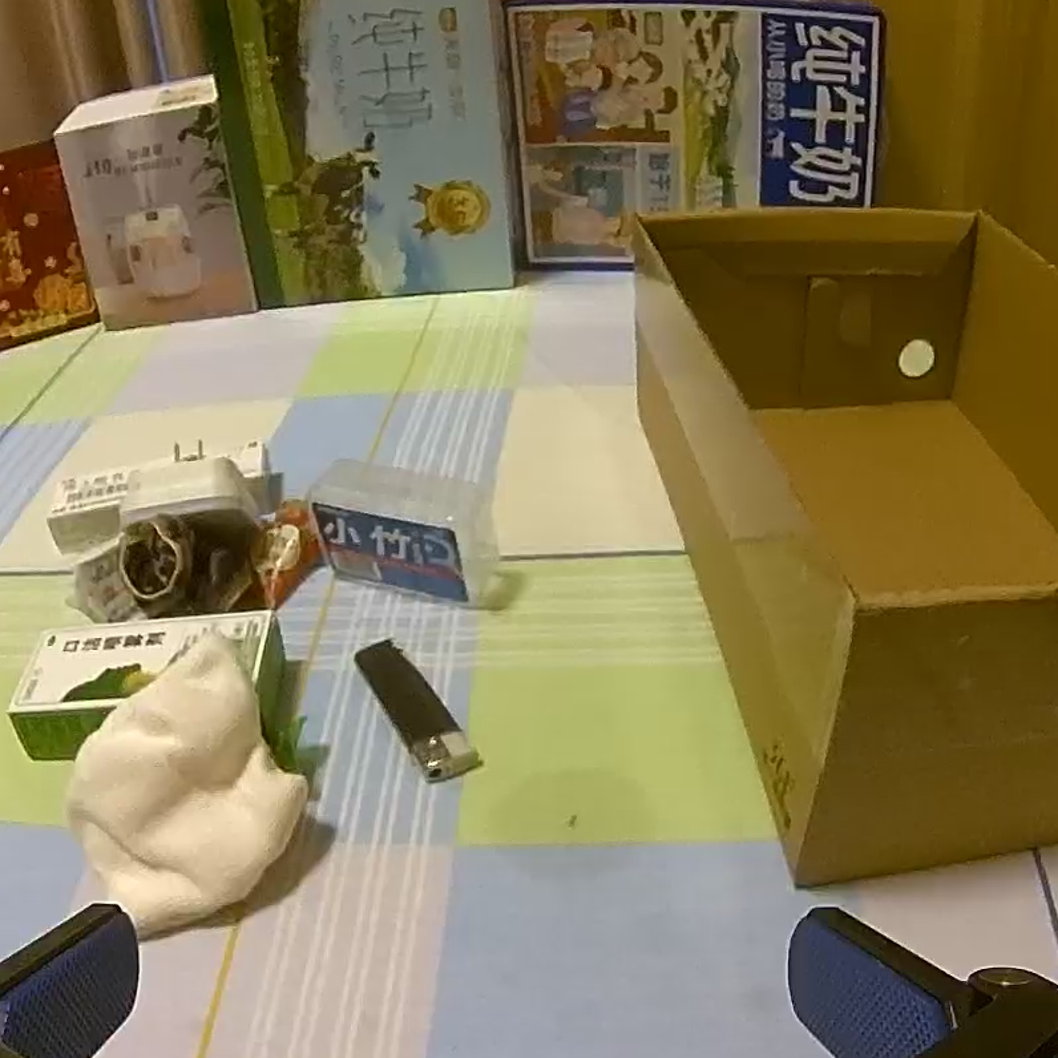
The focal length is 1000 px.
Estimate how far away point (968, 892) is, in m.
0.32
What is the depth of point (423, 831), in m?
0.37
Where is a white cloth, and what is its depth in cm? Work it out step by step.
Location: (182, 810)
Edge pixels: (129, 699), (238, 900)
Size in the image = √((238 − 129)² + (900 − 699)²) = 229 px
True size ≈ 8.2 cm
Depth = focal length × true size ÷ size in the image = 1000 × 8.2 ÷ 229 = 35.8 cm
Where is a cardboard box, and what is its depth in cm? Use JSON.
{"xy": [1016, 593], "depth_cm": 24.7}
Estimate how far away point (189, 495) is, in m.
0.46
